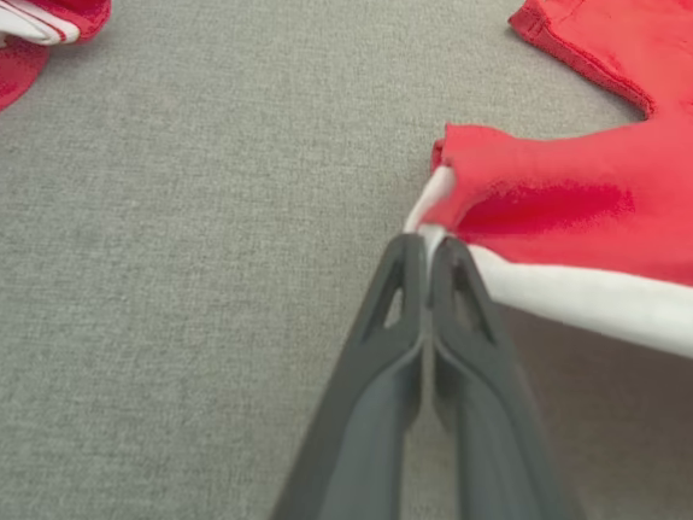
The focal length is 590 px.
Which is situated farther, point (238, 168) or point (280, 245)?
point (238, 168)

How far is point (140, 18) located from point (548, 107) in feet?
0.648

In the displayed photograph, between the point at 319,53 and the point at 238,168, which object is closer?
the point at 238,168

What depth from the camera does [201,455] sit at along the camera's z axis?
16.1 centimetres

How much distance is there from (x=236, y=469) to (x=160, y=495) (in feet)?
0.062

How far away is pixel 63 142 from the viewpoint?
0.733 ft

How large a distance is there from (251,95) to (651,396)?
0.189m

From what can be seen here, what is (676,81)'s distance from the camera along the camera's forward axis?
27.4 centimetres

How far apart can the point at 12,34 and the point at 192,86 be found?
0.066m

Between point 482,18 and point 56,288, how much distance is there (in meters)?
0.254

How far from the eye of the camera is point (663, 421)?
0.174m

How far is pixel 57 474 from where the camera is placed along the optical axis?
0.513 feet

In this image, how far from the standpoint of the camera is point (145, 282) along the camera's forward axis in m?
0.189

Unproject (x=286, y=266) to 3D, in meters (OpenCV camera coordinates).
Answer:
(-0.019, 0.002, 0.196)

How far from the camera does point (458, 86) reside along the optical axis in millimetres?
268

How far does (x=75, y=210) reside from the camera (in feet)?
0.669

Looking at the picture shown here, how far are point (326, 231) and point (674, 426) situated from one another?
0.417 feet

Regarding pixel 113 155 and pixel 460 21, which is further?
pixel 460 21

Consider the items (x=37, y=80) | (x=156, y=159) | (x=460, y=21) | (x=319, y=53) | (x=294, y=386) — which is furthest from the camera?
(x=460, y=21)

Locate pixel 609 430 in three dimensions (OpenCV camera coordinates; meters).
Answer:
(0.078, 0.051, 0.172)

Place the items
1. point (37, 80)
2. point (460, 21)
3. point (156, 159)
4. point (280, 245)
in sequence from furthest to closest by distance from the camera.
point (460, 21), point (37, 80), point (156, 159), point (280, 245)

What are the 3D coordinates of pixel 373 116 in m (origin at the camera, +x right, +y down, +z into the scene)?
(0.011, -0.060, 0.247)

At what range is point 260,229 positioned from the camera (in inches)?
8.05
